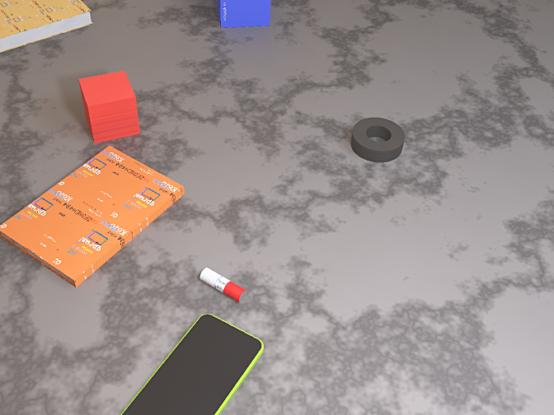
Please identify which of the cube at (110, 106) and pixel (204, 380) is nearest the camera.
Pixel (204, 380).
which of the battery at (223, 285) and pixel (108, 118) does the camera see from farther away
Pixel (108, 118).
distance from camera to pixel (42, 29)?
~1.010 meters.
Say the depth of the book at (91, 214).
~0.763 meters.
